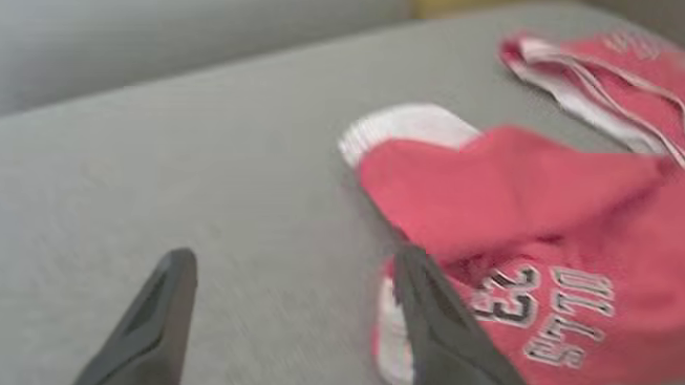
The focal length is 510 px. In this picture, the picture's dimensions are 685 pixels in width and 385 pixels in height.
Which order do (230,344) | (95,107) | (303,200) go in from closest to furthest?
(230,344), (303,200), (95,107)

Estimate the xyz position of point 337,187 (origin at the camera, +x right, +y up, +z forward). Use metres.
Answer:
(-0.004, 0.003, 0.320)

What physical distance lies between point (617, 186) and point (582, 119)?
0.496ft

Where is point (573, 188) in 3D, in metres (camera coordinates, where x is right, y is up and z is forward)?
(0.125, 0.002, 0.293)

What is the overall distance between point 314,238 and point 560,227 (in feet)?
0.42

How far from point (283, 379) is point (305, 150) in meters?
0.16

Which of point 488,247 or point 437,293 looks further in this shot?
point 488,247

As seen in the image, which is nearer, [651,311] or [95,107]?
[651,311]

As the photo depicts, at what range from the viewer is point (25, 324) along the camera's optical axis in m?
0.22

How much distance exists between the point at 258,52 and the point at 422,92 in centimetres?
26.8

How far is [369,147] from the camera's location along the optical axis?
0.977ft

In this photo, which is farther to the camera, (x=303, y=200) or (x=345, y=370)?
(x=303, y=200)

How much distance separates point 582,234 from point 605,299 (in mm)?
52

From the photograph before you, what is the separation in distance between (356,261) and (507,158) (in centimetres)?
9.9

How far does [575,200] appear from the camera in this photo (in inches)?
11.21

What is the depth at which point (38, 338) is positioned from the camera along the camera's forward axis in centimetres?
21.5

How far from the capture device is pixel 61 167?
0.30 m

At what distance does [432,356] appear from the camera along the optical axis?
8.0 centimetres

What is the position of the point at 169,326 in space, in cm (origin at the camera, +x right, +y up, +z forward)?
(-2.8, -2.2, 8.0)

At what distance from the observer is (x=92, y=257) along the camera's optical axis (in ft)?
0.82

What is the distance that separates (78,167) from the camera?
0.981ft

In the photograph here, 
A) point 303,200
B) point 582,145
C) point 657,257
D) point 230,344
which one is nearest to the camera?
point 230,344

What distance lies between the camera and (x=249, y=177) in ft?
1.03
